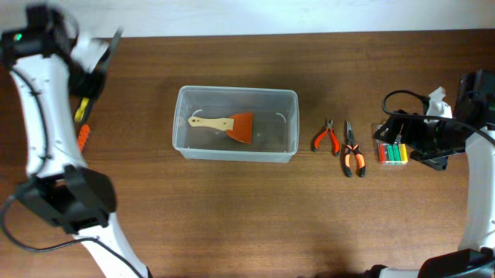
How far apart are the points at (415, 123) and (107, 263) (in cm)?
60.5
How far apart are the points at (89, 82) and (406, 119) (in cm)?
61.8
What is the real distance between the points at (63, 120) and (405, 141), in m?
0.57
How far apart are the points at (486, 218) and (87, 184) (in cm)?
50.8
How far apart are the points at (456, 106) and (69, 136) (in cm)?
61.7
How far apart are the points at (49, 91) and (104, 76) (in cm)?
20.8
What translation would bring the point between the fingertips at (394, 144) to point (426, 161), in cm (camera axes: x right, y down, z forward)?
3.0, 3.1, -7.8
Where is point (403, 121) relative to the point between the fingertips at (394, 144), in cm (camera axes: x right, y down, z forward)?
-1.6, -4.6, -8.1
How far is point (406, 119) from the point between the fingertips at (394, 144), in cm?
9.6
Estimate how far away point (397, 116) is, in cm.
67.2
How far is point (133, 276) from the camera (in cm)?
64.2
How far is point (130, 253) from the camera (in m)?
0.65
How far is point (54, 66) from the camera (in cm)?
51.0
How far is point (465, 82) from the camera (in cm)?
59.7
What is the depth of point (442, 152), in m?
0.63
